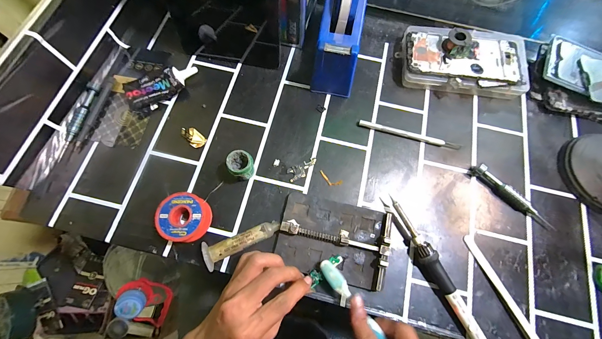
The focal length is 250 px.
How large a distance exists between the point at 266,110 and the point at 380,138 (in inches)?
6.47

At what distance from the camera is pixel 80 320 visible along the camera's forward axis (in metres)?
0.849

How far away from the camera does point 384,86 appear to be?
0.376 metres

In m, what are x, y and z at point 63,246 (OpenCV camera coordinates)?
(-0.830, 0.267, 0.882)

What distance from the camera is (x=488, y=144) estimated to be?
0.350 metres

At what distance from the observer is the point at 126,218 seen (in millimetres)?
306

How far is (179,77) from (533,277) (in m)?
0.514

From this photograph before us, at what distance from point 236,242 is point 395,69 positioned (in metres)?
0.337

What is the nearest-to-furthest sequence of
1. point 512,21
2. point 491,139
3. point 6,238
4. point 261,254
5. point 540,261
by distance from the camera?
1. point 261,254
2. point 540,261
3. point 491,139
4. point 512,21
5. point 6,238

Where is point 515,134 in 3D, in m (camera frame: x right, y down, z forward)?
(0.300, -0.049, 0.353)

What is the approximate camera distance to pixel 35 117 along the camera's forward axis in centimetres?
29.6

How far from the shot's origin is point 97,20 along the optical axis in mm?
338

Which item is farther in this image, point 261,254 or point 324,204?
point 324,204

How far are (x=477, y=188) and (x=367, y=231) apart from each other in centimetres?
16.0

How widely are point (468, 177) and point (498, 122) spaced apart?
0.103 m

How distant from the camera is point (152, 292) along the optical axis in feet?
2.092

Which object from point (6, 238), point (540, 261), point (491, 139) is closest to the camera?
point (540, 261)

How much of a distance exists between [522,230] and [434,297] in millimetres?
146

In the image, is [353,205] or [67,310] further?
[67,310]

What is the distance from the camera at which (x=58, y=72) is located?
1.009ft

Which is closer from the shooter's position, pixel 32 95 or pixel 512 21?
pixel 32 95

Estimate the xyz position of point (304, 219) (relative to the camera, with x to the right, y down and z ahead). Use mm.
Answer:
(4, 61, 304)

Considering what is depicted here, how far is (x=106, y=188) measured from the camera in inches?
12.55
